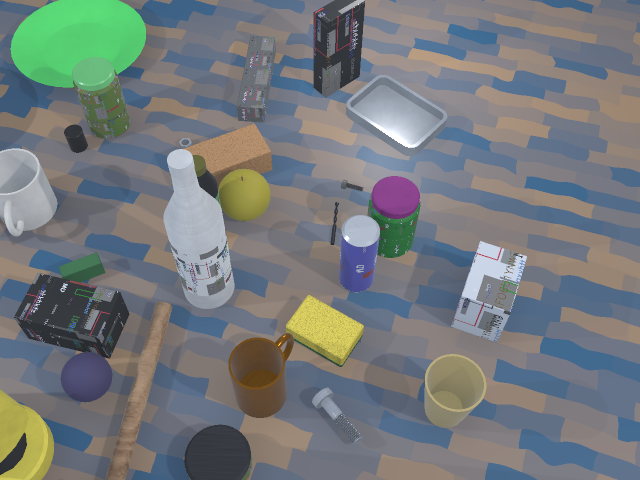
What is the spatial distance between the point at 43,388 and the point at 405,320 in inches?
20.44

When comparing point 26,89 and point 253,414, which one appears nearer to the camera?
point 253,414

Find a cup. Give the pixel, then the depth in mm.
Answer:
(452, 389), 1028 mm

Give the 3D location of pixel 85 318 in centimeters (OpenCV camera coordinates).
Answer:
(-32.0, 10.7, 102.1)

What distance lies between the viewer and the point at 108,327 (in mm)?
1031

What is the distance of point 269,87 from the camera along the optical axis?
1.346m

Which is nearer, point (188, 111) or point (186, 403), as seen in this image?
point (186, 403)

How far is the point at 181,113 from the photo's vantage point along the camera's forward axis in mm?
1319

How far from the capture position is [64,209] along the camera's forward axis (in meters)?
1.203

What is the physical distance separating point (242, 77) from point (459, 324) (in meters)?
0.580

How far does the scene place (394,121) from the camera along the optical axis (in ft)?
4.296

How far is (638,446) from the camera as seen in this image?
1000 mm

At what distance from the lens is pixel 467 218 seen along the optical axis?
120.1 centimetres

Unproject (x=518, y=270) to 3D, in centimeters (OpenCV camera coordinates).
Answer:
(27.5, 4.2, 104.0)

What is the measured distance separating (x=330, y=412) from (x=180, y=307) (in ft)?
0.911

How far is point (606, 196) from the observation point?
48.36 inches

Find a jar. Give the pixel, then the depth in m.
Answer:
(101, 97), 1.198 m

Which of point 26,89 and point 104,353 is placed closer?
point 104,353

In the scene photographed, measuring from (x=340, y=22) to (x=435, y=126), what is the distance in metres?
0.236
